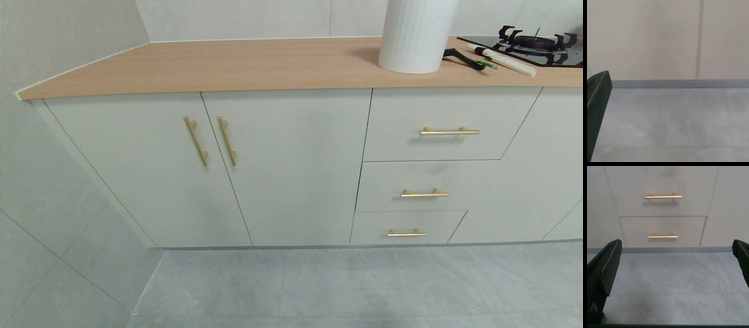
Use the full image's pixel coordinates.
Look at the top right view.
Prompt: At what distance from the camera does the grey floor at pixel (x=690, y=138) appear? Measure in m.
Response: 0.751 m

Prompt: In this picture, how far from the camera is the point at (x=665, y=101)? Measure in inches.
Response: 33.7 in

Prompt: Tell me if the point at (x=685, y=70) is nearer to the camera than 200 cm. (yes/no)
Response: Yes

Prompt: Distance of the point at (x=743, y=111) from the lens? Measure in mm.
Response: 819 mm

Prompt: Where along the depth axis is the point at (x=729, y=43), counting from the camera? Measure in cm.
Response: 67.7 cm

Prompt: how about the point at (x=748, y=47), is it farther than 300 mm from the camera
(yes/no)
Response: Yes

